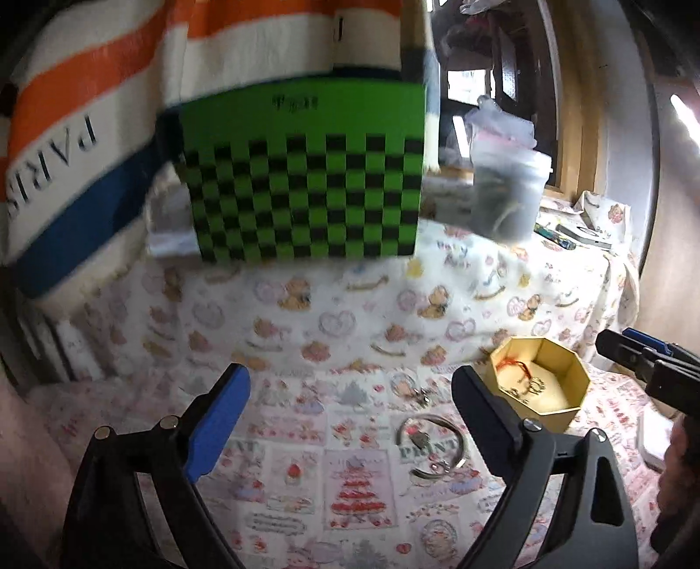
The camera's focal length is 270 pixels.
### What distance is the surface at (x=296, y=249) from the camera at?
20 centimetres

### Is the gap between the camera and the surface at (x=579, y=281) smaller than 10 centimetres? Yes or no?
No

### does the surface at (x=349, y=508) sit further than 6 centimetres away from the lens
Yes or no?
Yes

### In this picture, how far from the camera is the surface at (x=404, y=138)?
16 centimetres

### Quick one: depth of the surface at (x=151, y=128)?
16 centimetres

